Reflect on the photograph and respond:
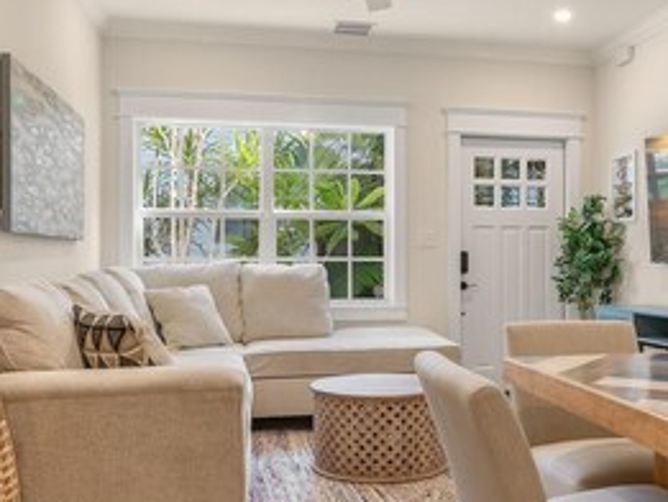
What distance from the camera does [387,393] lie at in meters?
3.46

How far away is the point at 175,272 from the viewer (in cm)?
521

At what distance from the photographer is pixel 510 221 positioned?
5.89 m

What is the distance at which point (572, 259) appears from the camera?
554cm

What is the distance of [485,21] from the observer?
203 inches

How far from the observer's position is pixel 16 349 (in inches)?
102

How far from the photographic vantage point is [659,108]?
16.2ft

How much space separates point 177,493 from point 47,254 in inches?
76.9

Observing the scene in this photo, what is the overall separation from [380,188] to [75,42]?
231 cm

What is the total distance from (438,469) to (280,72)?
10.5 feet

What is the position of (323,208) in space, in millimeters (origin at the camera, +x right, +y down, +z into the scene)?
(-57, -312, 5783)

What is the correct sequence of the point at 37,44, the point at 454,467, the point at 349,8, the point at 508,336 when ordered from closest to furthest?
the point at 454,467
the point at 508,336
the point at 37,44
the point at 349,8

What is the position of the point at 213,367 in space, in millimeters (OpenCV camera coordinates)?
(-376, 376, 2499)

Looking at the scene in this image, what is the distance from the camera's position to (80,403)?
7.81 ft

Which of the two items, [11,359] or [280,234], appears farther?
[280,234]

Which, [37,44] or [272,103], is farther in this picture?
[272,103]

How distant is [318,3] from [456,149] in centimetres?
156

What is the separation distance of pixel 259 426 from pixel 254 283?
100cm

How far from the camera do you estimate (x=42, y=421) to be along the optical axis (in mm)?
2364

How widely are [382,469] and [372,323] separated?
2.30 m

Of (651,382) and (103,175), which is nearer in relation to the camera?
(651,382)

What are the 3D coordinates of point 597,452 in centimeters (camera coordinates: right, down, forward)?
(72, 55, 201)

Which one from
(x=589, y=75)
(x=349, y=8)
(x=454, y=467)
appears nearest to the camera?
(x=454, y=467)
